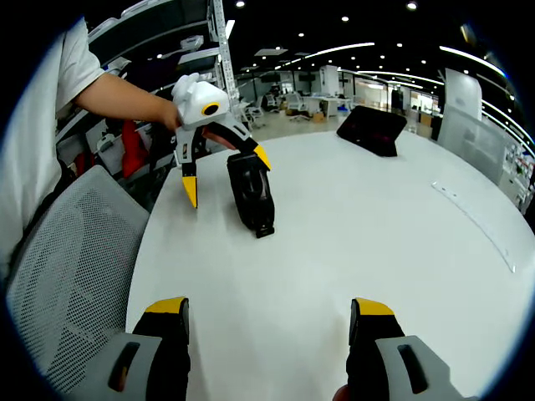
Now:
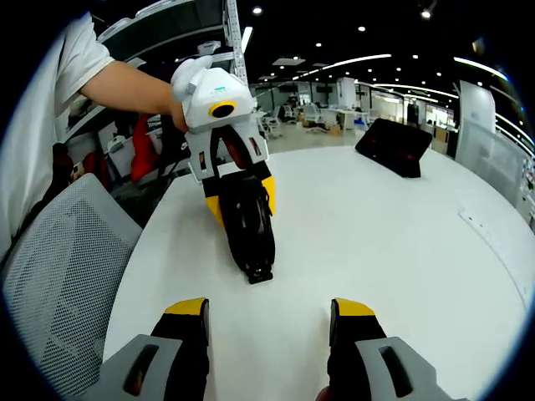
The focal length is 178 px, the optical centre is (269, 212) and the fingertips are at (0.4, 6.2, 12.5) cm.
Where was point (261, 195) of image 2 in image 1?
[262, 168]
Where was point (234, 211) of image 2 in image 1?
[242, 180]
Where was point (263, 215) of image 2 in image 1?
[265, 183]
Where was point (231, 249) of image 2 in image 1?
[239, 212]
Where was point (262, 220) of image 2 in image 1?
[264, 187]
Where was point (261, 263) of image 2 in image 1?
[265, 220]
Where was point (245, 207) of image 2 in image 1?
[252, 175]
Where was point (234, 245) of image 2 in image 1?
[243, 207]
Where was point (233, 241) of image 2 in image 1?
[242, 204]
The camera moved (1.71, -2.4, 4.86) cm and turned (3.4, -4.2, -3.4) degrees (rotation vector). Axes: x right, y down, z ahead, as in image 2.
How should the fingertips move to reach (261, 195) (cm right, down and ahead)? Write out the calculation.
Same point in image 1: (262, 168)
Lens distortion: small
Without the rotation = (262, 168) rotated by (-3.4, 4.2, 3.4) degrees = (277, 179)
Shift in x = 277 - 261 = 16 px
Pixels from centre = 277 - 269 = 8 px
Depth = (focal length · move right - pixels from centre · move ahead) / shift = (178 · 1.71 - 8 · 4.86) / 16 = (304.38 - 38.88) / 16 = 265.5 / 16 = 16.6 cm
Right of the camera = (x - centre x) · depth / focal length = (261 - 269) · 16.6 / 178 = -0.7 cm
Down from the camera = (y - centre y) · depth / focal length = (195 - 212) · 16.6 / 178 = -1.6 cm
Offset = (right, down, depth) - fingertips = (-0.7, -1.6, 16.6) - (0.4, 6.2, 12.5) = (-1.1, -7.8, 4.1) cm
Is that point where the fingertips would close? no
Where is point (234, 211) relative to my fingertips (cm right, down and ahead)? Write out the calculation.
Same point in image 1: (242, 180)
Lens distortion: small
Without the rotation = (242, 180) rotated by (-3.4, 4.2, 3.4) degrees = (257, 190)
Shift in x = 257 - 234 = 23 px
Pixels from centre = 257 - 269 = -12 px
Depth = (focal length · move right - pixels from centre · move ahead) / shift = (178 · 1.71 - (-12) · 4.86) / 23 = (304.38 - (-58.32)) / 23 = 362.7 / 23 = 15.8 cm
Right of the camera = (x - centre x) · depth / focal length = (234 - 269) · 15.8 / 178 = -3.1 cm
Down from the camera = (y - centre y) · depth / focal length = (211 - 212) · 15.8 / 178 = -0.1 cm
Offset = (right, down, depth) - fingertips = (-3.1, -0.1, 15.8) - (0.4, 6.2, 12.5) = (-3.5, -6.3, 3.3) cm
Is that point where the fingertips would close? no
